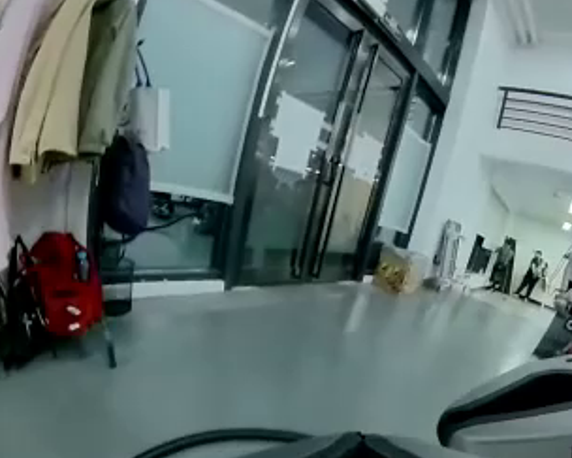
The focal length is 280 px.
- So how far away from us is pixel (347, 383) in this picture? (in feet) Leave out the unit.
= 3.8
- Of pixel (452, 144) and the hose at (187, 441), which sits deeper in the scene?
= pixel (452, 144)
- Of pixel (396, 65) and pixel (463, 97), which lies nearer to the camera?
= pixel (396, 65)
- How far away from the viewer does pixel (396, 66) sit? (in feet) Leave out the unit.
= 9.1
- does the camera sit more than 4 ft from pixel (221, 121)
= Yes.
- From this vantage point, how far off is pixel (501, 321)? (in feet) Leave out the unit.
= 9.1
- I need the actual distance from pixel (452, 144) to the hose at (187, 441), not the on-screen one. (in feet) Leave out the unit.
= 13.5
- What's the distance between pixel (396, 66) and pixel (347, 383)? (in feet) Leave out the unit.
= 10.1
